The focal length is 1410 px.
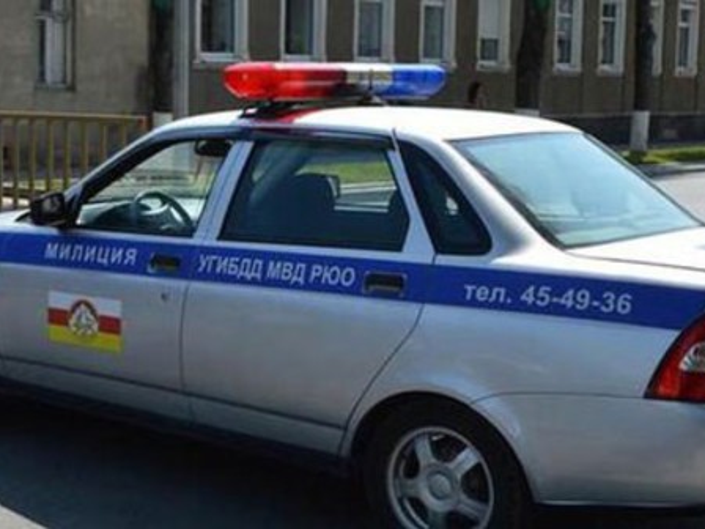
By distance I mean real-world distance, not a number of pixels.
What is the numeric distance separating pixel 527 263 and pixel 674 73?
35.4 meters

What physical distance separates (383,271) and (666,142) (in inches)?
1346

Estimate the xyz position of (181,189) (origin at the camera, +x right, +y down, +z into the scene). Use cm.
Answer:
(-72, -31, 592)

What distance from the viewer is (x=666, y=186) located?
23788 mm

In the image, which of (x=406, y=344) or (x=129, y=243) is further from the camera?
(x=129, y=243)

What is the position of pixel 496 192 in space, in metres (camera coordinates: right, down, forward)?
(0.51, -0.25, 4.98)

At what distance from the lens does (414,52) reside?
29.9 m

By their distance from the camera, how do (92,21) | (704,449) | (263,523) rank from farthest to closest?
(92,21) → (263,523) → (704,449)

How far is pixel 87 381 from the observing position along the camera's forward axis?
236 inches

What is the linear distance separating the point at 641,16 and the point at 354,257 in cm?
2707

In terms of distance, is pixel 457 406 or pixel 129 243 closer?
pixel 457 406

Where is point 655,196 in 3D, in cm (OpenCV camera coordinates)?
(123, -28, 575)

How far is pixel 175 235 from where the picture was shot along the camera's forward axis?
18.8 ft

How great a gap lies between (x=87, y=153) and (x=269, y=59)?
634 inches

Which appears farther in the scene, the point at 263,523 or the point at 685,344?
the point at 263,523

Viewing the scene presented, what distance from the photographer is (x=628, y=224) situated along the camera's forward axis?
534 cm

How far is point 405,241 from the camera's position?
5029 mm

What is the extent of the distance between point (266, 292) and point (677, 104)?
3545cm

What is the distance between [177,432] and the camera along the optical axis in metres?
5.75

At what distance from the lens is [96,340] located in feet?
19.4

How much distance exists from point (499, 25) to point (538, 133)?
2748 cm

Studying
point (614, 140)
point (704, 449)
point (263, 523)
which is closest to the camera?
point (704, 449)

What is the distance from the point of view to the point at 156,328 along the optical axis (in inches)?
222
